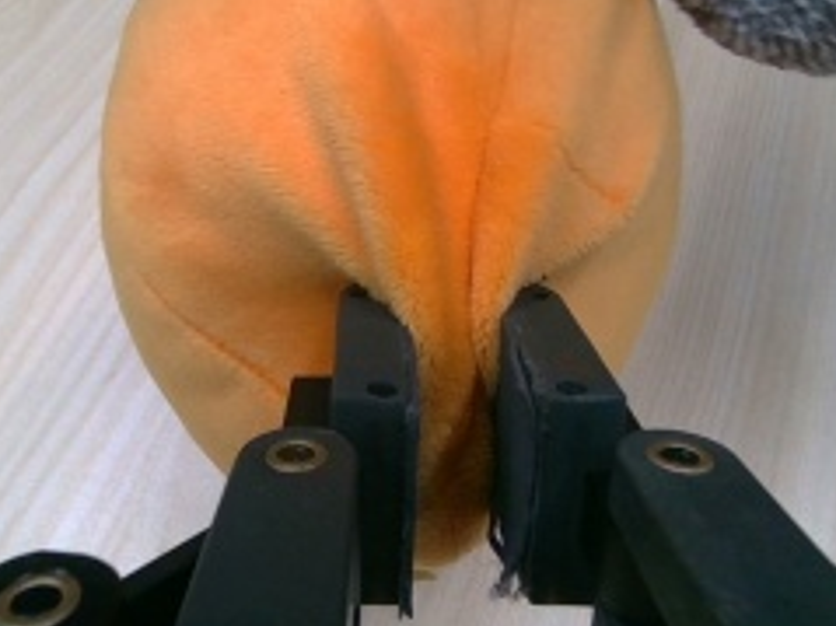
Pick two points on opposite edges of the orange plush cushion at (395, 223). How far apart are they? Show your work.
Real size ≈ 7.9 cm
Edges: (106, 223), (673, 223)
Apparent size = 673 - 106 = 567 px
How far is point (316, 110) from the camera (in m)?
0.09
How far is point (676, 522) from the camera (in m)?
0.06
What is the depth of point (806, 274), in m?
0.23
